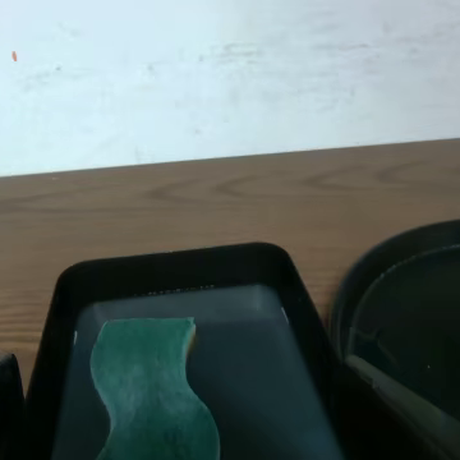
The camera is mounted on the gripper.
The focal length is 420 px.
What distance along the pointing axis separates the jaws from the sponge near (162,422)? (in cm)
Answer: 9.0 centimeters.
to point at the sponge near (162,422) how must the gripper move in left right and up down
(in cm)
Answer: 0.8 centimeters to the left, 12.6 centimeters down.
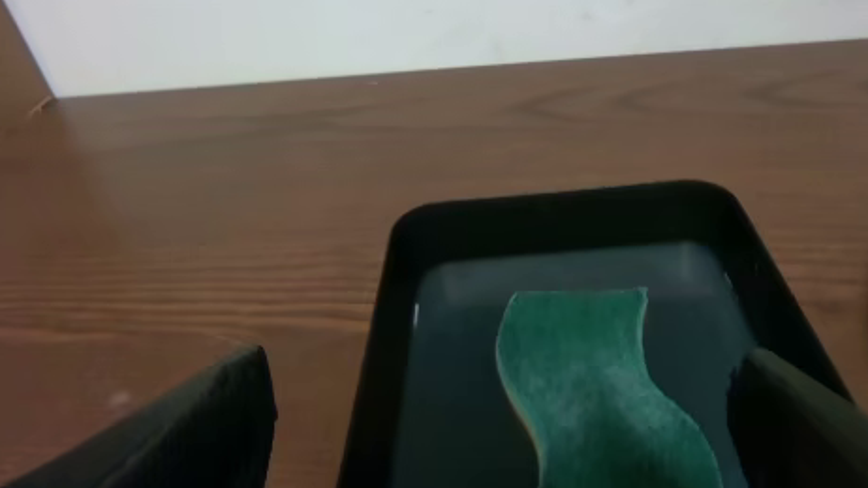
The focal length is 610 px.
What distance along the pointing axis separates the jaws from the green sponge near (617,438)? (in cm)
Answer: 8.7 centimeters.
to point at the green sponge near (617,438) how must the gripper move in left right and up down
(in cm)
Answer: 4.4 centimeters to the right, 11.8 centimeters down.
